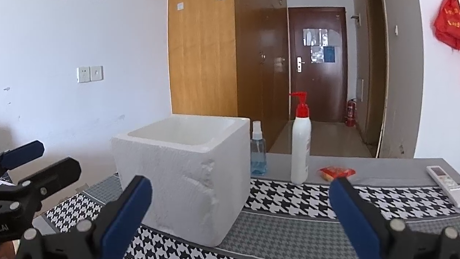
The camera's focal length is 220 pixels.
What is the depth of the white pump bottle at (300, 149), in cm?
47.3
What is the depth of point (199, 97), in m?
1.693
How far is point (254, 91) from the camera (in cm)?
197.2
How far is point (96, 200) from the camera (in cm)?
38.9
